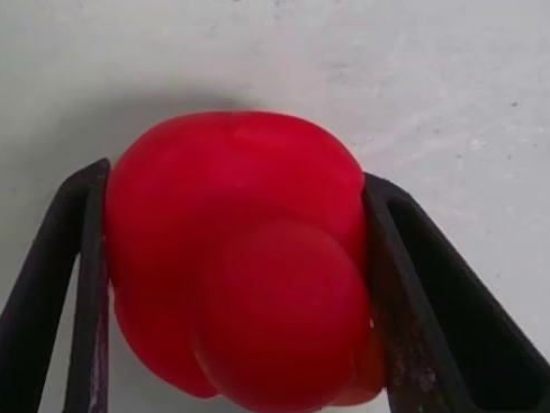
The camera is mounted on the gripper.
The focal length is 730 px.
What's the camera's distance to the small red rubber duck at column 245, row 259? 11.5cm
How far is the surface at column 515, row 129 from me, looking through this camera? 14.3cm
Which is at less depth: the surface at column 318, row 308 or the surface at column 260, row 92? the surface at column 318, row 308
